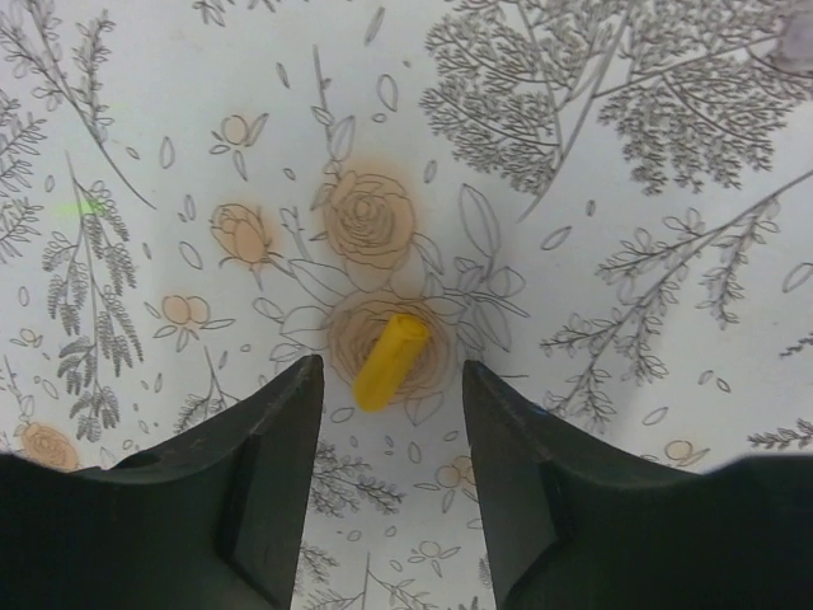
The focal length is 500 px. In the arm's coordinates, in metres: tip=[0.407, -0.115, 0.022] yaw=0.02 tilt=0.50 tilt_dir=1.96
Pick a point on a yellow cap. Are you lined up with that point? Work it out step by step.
Yellow cap: at (404, 336)
Spot straight below the gripper: (391, 369)
Gap right in the image ≈ 0.004 m
Gap up in the image ≈ 0.011 m
Image right, in the arm's axes = (cos(yaw), sin(yaw)) = (cos(0.02), sin(0.02)) = (1.000, 0.020)
Image up, in the arm's axes = (-sin(yaw), cos(yaw)) = (-0.020, 1.000)
Move = gap right * image right + gap up * image up = 0.004 * (1.000, 0.020) + 0.011 * (-0.020, 1.000) = (0.004, 0.011) m
Goal = tip + move = (0.407, -0.115) + (0.004, 0.011) = (0.411, -0.104) m
Length of the move = sqrt(0.004^2 + 0.011^2) = 0.012 m
Lined up (within 0.02 m)? 0.012 < 0.02, so yes
